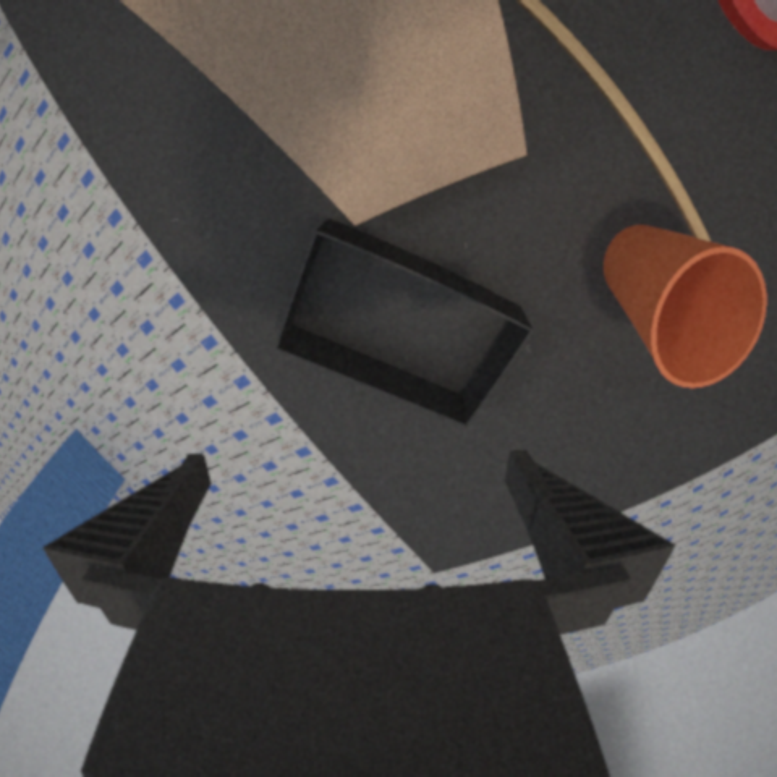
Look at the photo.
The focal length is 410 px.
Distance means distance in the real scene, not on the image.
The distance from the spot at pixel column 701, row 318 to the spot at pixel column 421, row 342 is 21 centimeters.
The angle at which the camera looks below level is 56°.
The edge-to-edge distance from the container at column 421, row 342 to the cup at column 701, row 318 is 6 centimeters.
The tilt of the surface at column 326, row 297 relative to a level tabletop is 0°.
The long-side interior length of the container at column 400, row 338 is 15 centimeters.
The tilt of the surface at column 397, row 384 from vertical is 0°.
